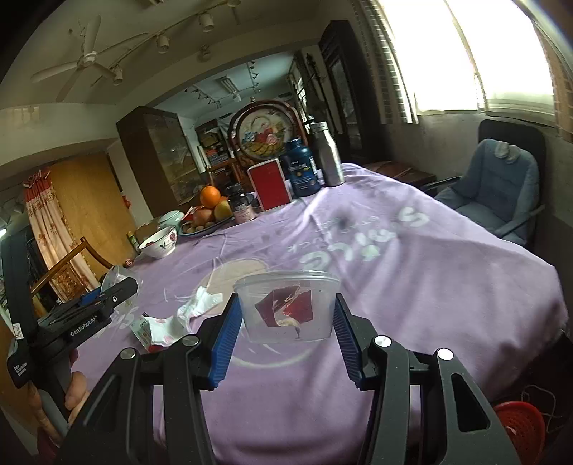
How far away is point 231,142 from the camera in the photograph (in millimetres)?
708

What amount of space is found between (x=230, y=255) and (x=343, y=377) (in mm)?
370

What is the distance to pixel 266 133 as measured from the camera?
0.71m

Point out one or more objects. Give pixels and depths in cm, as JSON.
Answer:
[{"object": "dark red torn wrapper", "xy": [287, 308], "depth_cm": 11.5}]

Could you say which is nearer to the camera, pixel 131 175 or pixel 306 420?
pixel 306 420

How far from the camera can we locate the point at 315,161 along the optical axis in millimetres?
683

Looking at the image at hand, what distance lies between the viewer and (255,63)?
8.748 feet

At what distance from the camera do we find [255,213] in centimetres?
68.9

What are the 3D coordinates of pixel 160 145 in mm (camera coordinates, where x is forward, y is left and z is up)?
(2214, 1582, 1221)

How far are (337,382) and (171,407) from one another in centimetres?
15.8

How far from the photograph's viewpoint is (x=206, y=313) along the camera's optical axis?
31.8 centimetres

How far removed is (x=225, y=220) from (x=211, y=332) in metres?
0.63

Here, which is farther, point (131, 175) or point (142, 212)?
point (142, 212)

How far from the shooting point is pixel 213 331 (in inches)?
3.19

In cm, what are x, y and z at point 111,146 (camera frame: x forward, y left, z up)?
(186.8, 218.9, 121.2)

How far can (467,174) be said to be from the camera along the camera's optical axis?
741mm

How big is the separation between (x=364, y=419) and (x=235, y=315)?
0.13 metres

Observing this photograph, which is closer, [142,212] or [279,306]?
[279,306]
